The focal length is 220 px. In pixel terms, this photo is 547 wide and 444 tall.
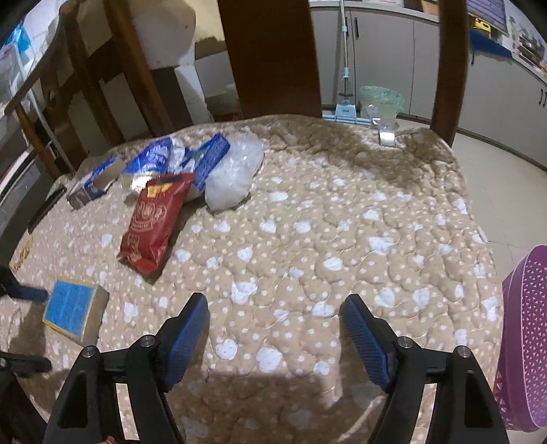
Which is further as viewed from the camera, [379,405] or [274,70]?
[274,70]

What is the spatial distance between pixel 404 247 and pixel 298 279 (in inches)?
3.00

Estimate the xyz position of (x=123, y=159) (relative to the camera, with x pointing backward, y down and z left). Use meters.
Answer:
(-0.295, -0.106, 0.244)

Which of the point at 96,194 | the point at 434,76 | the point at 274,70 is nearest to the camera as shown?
the point at 274,70

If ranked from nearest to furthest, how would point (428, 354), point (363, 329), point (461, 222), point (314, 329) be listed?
point (428, 354) → point (363, 329) → point (314, 329) → point (461, 222)

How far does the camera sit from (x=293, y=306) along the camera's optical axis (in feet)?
0.40

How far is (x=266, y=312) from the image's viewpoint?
12.2 cm

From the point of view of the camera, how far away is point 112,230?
20.0 cm

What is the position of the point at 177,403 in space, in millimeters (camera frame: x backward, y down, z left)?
(-87, 104, 56)

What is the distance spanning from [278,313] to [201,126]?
0.820 ft

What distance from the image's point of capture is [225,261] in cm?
15.1

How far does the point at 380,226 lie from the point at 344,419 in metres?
0.13

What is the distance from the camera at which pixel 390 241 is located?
13.8 cm

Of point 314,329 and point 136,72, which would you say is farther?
point 136,72

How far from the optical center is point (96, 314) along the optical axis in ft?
0.43

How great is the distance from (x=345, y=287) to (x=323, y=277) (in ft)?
0.05

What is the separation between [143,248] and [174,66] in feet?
0.85

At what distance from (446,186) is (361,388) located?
182mm

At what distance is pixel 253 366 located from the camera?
0.332 ft

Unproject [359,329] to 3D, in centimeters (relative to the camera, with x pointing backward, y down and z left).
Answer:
(-8.6, 4.8, -3.8)

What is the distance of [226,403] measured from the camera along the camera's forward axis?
0.09 metres

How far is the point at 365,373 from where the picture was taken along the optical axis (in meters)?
0.09

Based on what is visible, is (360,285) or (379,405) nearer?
(379,405)
